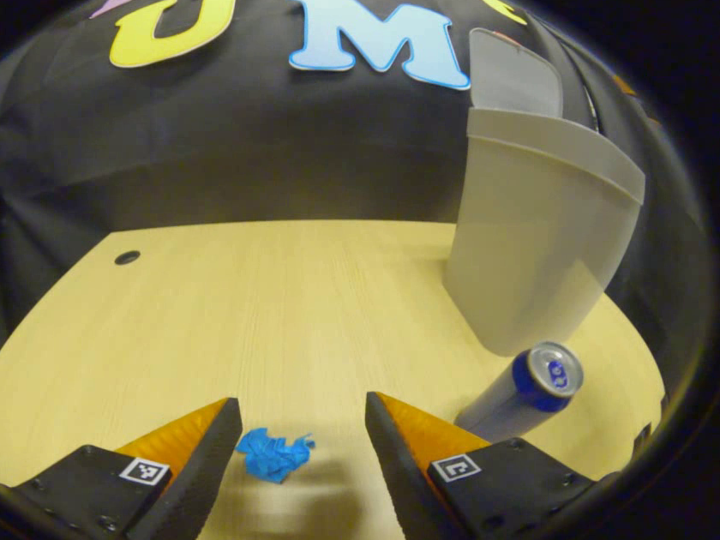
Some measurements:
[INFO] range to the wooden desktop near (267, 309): 0.324 m
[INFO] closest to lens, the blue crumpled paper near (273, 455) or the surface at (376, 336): the blue crumpled paper near (273, 455)
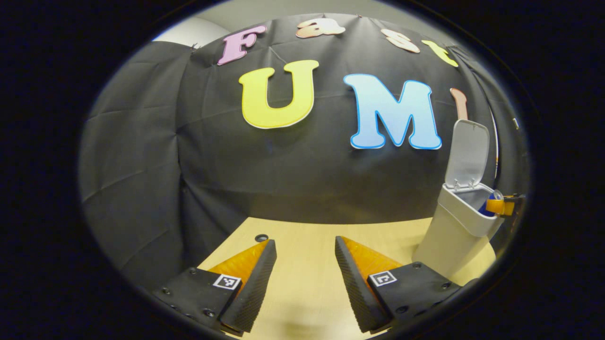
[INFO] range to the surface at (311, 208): 0.613 m
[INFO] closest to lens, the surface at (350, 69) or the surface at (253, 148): the surface at (350, 69)
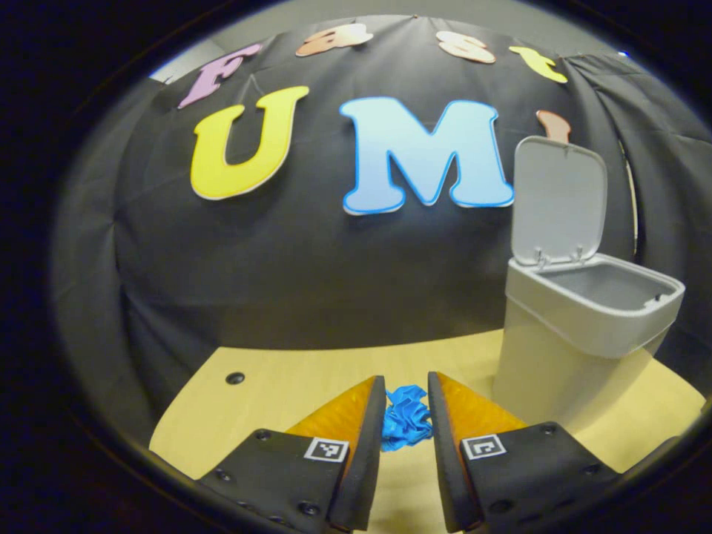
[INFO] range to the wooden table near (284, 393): 0.431 m
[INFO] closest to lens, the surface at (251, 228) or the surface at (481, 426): the surface at (481, 426)
